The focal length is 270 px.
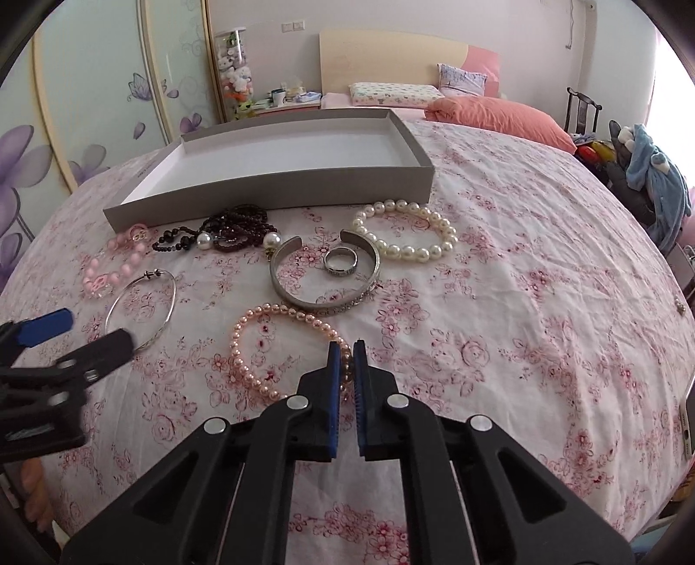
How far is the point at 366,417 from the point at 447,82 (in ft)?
7.447

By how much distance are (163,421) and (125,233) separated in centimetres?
19.4

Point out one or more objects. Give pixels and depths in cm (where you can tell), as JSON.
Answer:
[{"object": "ring", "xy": [341, 263]}, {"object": "silver bangle", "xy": [172, 300]}, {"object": "silver cuff", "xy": [322, 302], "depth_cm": 14.9}, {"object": "orange pillow", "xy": [500, 117], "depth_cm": 85.1}, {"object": "pink pearl bracelet", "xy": [243, 343]}, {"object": "white pearl bracelet", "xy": [408, 250]}]

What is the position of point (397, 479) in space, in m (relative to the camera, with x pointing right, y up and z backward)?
(0.021, -0.083, -0.088)

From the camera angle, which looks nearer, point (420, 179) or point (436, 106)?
point (420, 179)

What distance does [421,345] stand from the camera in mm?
130

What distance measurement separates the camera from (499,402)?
10.6 centimetres

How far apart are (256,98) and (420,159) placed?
7.220ft

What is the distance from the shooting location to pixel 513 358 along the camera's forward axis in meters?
0.121

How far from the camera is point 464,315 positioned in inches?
5.53

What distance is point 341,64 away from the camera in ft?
5.041

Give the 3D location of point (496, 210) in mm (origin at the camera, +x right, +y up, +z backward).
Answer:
(134, 64, -208)

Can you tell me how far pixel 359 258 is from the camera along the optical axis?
0.171m

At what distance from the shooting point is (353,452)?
0.097m

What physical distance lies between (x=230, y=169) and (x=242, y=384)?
24.9 centimetres

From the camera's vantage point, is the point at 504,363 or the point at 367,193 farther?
the point at 367,193

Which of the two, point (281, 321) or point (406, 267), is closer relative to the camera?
point (281, 321)

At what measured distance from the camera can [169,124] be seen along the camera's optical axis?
112.8 cm
